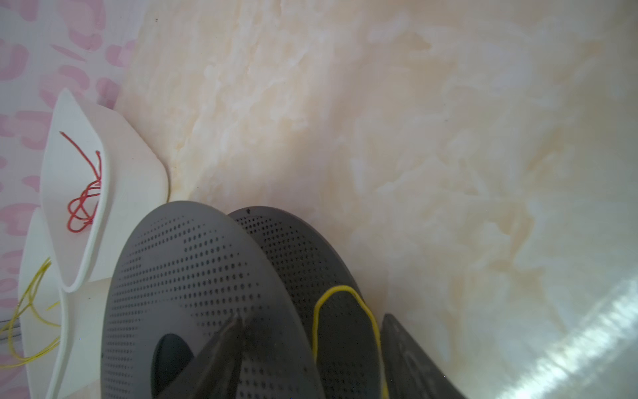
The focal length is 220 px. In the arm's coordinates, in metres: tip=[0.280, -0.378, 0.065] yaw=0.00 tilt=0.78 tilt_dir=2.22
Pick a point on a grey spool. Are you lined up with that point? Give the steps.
Grey spool: pixel (193, 276)
Spot straight below the gripper: (308, 329)
Error right in the picture ≈ -0.064 m
Error up in the picture ≈ 0.016 m
Picture right, in the arm's axes = (cos(yaw), sin(yaw)) = (cos(0.00), sin(0.00)) = (1.000, 0.000)
Picture up, in the arm's axes = (-sin(yaw), cos(yaw)) = (0.000, 1.000)
Move = error right × picture right + error up × picture up = -0.064 × (1.000, 0.000) + 0.016 × (0.000, 1.000) = (-0.064, 0.016) m
Target = tip + move = (0.280, -0.378) + (-0.064, 0.016) = (0.216, -0.362) m
Length of the move = √((-0.064)² + 0.016²) = 0.066 m
Lined up (within 0.02 m)? 0.066 ≥ 0.02, so no
